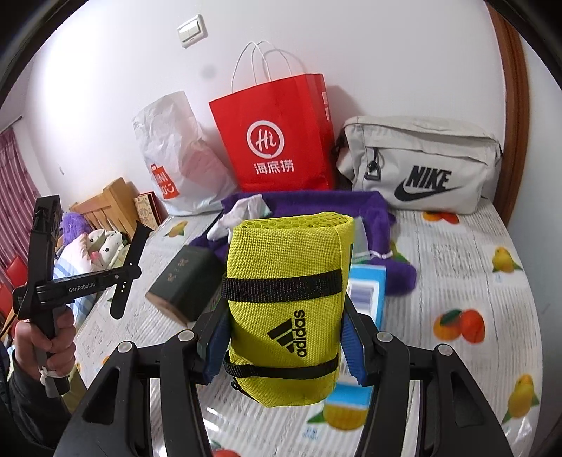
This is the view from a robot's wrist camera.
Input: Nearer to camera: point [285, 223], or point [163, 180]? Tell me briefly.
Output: Point [285, 223] is closest.
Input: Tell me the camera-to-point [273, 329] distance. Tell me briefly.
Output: It's about 9.2 cm away.
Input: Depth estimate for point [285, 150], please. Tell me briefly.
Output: It's roughly 41.6 cm from the lens.
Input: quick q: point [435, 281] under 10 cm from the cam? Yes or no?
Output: No.
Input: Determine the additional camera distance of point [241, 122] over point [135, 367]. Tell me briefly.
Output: It's 35.0 cm farther away.
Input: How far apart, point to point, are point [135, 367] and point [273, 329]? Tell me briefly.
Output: approx 6.2 cm
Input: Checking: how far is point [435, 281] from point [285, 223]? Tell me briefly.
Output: 27.9 cm or so.
